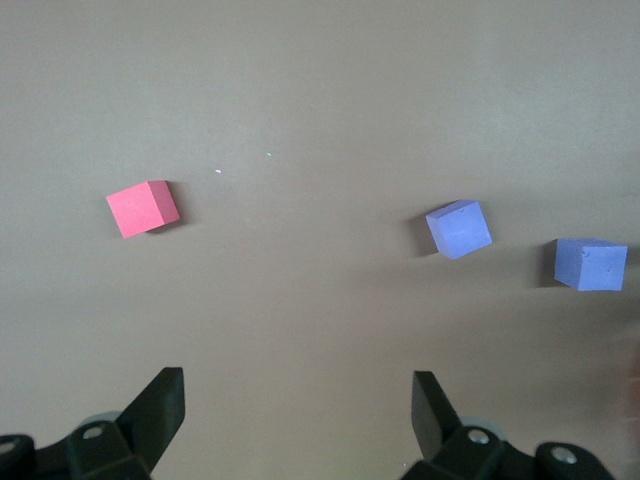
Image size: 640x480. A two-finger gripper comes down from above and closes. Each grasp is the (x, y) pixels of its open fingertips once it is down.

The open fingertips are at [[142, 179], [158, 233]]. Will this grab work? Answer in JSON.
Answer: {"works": true}

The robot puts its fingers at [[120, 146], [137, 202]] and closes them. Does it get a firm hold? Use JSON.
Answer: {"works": false, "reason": "finger_hits_object"}

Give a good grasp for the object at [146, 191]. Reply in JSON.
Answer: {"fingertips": [[144, 177], [144, 238]]}

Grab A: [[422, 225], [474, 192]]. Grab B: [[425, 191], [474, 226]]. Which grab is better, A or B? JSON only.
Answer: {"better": "A", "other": "finger_hits_object"}

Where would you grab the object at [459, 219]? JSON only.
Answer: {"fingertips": [[428, 241], [485, 216]]}

